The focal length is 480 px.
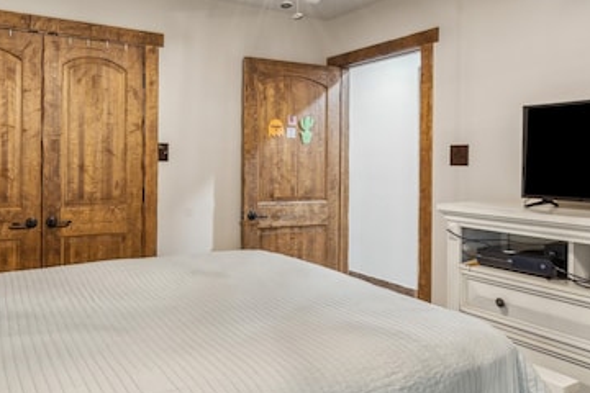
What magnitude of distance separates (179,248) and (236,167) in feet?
2.56

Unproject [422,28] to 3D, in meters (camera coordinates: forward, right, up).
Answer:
(3.46, 0.90, 1.21)

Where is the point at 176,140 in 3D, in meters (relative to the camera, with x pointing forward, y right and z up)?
(3.58, -0.92, 0.44)

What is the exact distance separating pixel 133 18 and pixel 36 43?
0.71 meters

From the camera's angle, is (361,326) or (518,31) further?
(518,31)

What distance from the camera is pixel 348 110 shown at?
4359mm

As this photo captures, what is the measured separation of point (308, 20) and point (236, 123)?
119cm

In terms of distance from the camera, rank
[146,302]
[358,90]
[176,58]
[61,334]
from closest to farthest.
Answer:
1. [61,334]
2. [146,302]
3. [176,58]
4. [358,90]

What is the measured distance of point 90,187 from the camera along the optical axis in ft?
10.6

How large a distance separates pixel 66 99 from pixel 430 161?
2.55 meters

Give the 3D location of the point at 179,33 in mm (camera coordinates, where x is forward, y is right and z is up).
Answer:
(3539, -896, 1261)

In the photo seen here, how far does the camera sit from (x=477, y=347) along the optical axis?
4.98 ft

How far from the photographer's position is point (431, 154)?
3.48m

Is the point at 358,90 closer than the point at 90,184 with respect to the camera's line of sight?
No

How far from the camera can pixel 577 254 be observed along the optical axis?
7.47 feet

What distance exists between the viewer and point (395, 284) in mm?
5037

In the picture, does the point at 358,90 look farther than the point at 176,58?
Yes

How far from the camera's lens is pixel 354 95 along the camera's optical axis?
521 centimetres

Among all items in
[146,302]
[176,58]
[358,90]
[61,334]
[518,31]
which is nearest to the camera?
[61,334]

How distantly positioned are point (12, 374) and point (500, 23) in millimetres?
3064

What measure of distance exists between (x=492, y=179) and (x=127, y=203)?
95.8 inches

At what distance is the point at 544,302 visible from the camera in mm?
2334

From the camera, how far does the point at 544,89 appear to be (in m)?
2.82
